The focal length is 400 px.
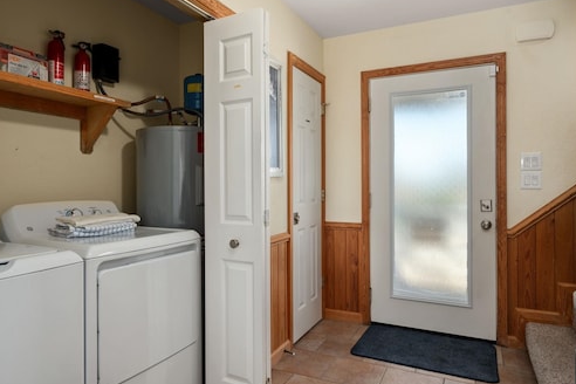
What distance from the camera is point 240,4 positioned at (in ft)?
7.58

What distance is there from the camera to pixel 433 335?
3.19m

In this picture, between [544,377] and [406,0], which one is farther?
[406,0]

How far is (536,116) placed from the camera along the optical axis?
2907mm

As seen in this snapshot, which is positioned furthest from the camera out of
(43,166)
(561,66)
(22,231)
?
(561,66)

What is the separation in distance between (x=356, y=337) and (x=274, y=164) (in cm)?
150

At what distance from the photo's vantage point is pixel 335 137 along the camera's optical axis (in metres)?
3.55

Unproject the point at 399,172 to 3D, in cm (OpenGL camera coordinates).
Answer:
(91, 16, -330)

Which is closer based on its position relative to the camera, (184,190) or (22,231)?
(22,231)

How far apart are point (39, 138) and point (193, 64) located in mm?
1301

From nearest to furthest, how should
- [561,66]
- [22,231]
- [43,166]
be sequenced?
[22,231] < [43,166] < [561,66]

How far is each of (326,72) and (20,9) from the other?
2321mm

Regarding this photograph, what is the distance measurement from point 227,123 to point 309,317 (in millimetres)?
1922

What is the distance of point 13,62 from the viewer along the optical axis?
6.15 feet

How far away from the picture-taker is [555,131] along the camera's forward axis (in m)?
2.86

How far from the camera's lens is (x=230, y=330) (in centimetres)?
207

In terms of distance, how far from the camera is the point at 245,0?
7.75 feet

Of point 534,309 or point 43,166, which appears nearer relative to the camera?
point 43,166

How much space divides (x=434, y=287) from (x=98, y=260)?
2560 millimetres

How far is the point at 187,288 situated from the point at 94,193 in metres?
0.91

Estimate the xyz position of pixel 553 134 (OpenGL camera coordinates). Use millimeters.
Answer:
(1863, 409, -2865)

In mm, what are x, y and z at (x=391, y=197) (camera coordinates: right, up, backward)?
(848, -41, -3332)

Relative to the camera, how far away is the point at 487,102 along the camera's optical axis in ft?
9.90
